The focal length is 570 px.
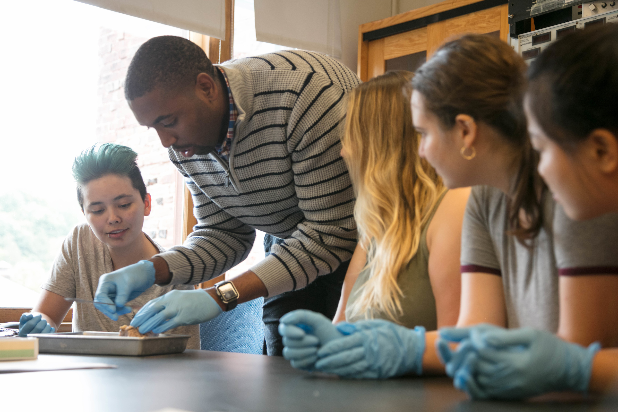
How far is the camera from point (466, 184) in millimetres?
915

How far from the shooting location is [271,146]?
1486 millimetres

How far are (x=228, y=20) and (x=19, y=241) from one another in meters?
1.45

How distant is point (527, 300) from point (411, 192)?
1.37 feet

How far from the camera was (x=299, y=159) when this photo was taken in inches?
57.6

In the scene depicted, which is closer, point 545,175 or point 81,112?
point 545,175

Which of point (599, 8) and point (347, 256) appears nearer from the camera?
point (347, 256)

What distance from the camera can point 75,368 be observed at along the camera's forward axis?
942 millimetres

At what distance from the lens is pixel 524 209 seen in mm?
832

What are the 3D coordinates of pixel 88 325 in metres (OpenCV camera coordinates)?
(-0.70, 0.38, 1.82)

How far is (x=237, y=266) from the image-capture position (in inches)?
124

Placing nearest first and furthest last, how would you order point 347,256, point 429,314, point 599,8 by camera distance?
point 429,314, point 347,256, point 599,8

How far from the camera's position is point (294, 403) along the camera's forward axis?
64 cm

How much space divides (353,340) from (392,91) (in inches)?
25.8

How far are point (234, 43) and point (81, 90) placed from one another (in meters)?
0.85

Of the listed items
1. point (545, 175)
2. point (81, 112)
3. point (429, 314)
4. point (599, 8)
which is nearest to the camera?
point (545, 175)

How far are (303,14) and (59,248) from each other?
191cm

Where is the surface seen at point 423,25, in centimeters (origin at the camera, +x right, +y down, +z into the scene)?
(63, -99, 313)

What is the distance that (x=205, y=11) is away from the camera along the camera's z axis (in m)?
2.72

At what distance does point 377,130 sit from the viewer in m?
1.26

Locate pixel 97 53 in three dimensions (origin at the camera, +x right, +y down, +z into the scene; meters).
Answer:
(-0.98, -0.71, 2.65)

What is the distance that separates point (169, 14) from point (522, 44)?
1552 mm

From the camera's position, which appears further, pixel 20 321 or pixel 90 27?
pixel 90 27
